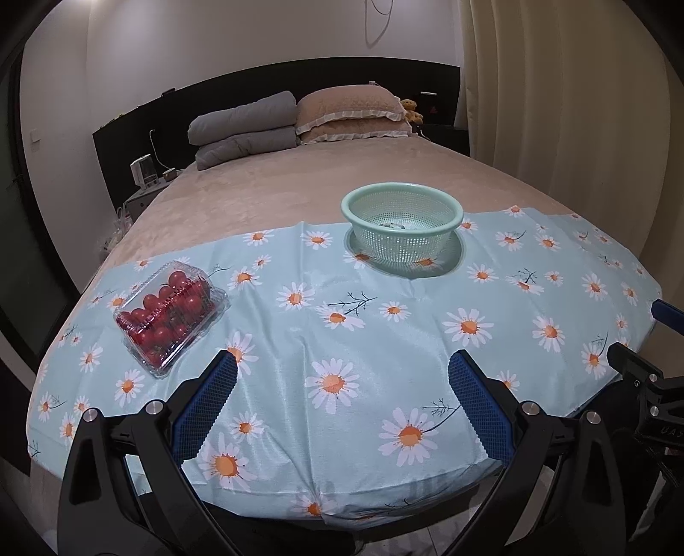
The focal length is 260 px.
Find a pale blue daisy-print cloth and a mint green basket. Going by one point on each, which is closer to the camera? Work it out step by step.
Pale blue daisy-print cloth: pixel (340, 423), depth ≈ 23.5 cm
Mint green basket: pixel (378, 213), depth ≈ 52.1 cm
Compare the depths: 23.5 < 52.1
Closer: pale blue daisy-print cloth
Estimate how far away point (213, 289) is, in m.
0.370
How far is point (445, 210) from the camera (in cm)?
45.1
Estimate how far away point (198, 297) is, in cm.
34.1
